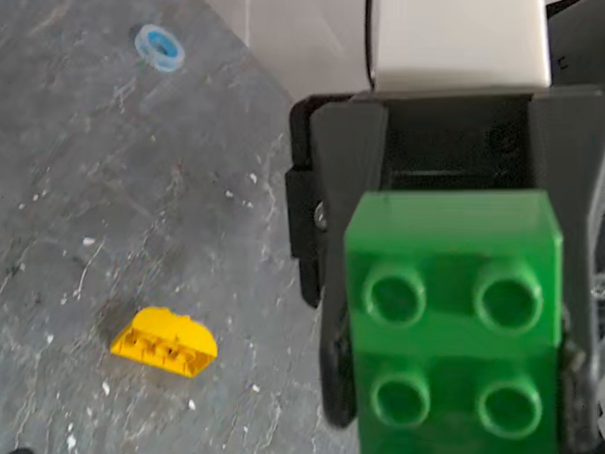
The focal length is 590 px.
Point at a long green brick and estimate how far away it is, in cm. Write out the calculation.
Pixel: (455, 261)
Opposite edges: (357, 403), (557, 403)
Apparent size = 557 - 357 = 200 px
Physical size ≈ 3.0 cm
Distance = focal length × physical size / apparent size = 590 × 3.0 / 200 = 8.8 cm
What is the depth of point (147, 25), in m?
0.638
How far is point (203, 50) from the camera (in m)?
0.690
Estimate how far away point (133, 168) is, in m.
0.500
